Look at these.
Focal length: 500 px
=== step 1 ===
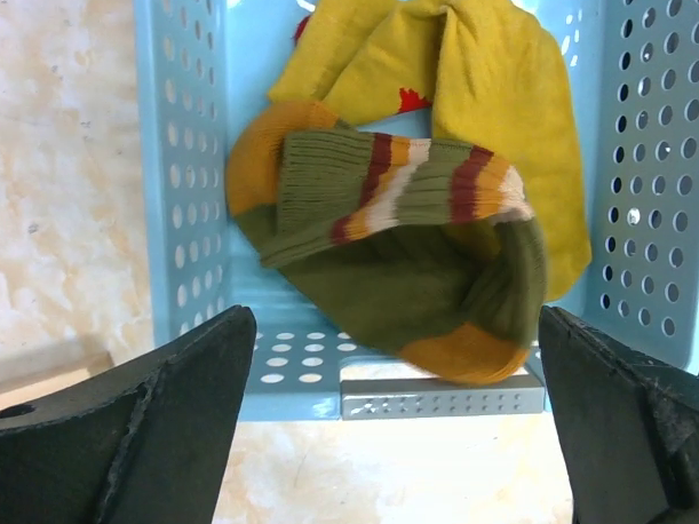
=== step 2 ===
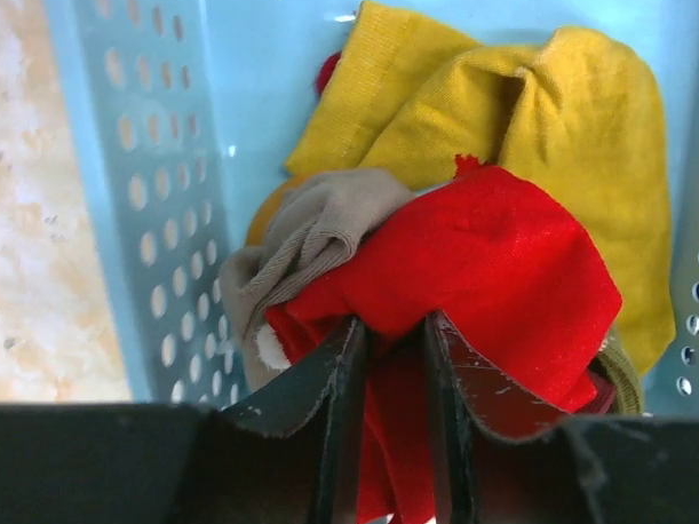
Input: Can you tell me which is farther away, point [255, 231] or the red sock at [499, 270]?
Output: Point [255, 231].
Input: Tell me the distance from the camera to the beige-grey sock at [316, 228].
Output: 147 mm.
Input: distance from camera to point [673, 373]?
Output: 206 mm.
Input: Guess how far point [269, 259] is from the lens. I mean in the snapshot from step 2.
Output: 159 mm.
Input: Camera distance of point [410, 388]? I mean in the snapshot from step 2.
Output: 143 mm.
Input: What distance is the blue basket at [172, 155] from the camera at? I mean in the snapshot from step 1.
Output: 182 mm.
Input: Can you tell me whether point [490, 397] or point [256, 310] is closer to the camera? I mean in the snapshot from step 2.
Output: Point [490, 397].
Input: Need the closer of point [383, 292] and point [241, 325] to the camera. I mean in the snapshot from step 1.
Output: Point [241, 325].
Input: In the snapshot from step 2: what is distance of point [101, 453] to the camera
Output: 34 mm.
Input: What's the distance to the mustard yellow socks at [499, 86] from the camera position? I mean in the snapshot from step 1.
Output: 220 mm.
